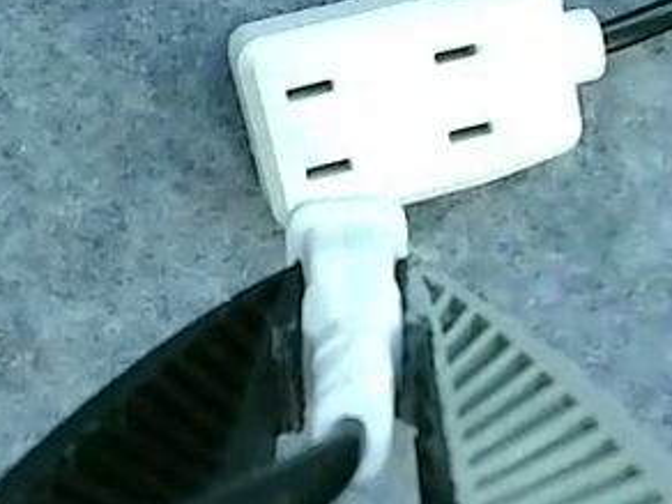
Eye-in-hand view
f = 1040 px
Which one is closer to the lens, the white two-prong plug @ (x=344, y=353) or the white rectangular outlet block @ (x=415, y=90), in this image?
white two-prong plug

What depth would a depth sensor at the camera report for pixel (x=51, y=208)? I need it in cm. Digits only.
16.7

Checking: how far is pixel (x=42, y=459) from my camera right now? I need it in cm. Digits only.
9.6

Is pixel (x=521, y=360) nearer to the point the photo was taken from than pixel (x=383, y=136)?
yes

